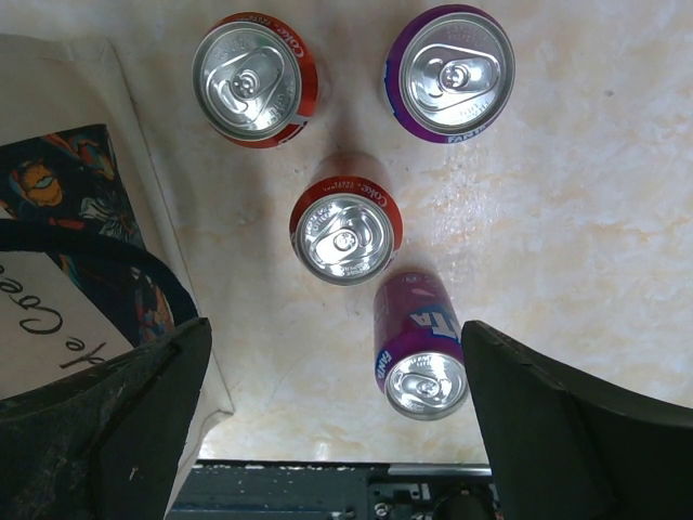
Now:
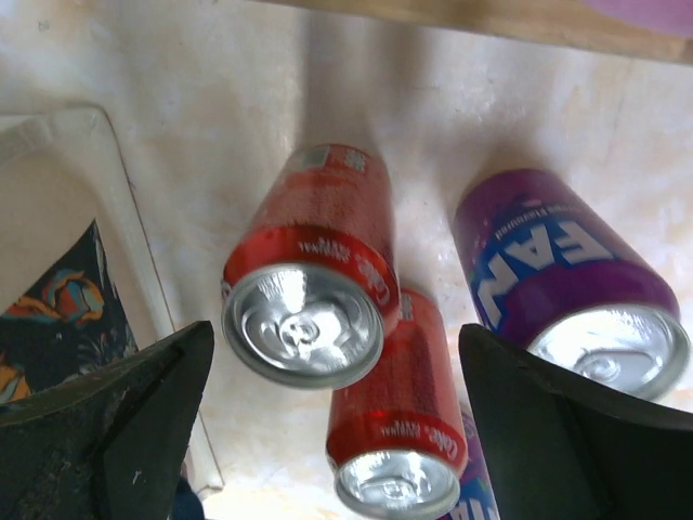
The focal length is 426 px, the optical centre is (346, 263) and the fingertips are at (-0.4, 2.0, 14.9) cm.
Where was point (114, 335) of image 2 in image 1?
[121, 198]
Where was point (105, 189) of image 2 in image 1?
[114, 106]
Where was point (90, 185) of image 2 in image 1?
[102, 102]
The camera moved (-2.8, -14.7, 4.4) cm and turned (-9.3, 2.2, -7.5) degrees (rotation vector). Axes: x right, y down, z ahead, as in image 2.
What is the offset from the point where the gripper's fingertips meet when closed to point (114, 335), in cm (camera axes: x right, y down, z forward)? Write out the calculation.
Same point in image 1: (121, 198)
Lens distortion: small
Corrected for the turn = (121, 198) rotated by (9.3, -2.2, 7.5) degrees = (105, 90)
Disparity in y = 90 - 335 = -245 px
Pixels from centre = 90 - 263 = -173 px
Depth = (focal length · move down - pixels from centre · move ahead) / disparity = (426 · (-14.7) - (-173) · 4.4) / (-245) = (-6262.2 - (-761.2)) / (-245) = -5501 / (-245) = 22.5 cm
Right of the camera = (x - centre x) · depth / focal length = (114 - 346) · 22.5 / 426 = -12.3 cm
Down from the camera = (y - centre y) · depth / focal length = (335 - 263) · 22.5 / 426 = 3.8 cm
Offset = (right, down, depth) - fingertips = (-12.3, 3.8, 22.5) - (-0.4, 2.0, 14.9) = (-11.9, 1.8, 7.6) cm
Between the fingers? no
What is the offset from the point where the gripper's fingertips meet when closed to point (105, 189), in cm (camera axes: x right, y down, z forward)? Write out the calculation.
Same point in image 1: (114, 106)
Lens distortion: small
Corrected for the turn = (114, 106) rotated by (9.3, -2.2, 7.5) degrees = (101, -17)
Disparity in y = -17 - 189 = -206 px
Pixels from centre = -17 - 263 = -280 px
Depth = (focal length · move down - pixels from centre · move ahead) / disparity = (426 · (-14.7) - (-280) · 4.4) / (-206) = (-6262.2 - (-1232)) / (-206) = -5030.2 / (-206) = 24.4 cm
Right of the camera ≈ -14.0 cm
Down from the camera ≈ -4.3 cm
Offset = (right, down, depth) - fingertips = (-14.0, -4.3, 24.4) - (-0.4, 2.0, 14.9) = (-13.6, -6.3, 9.5) cm
Between the fingers? no
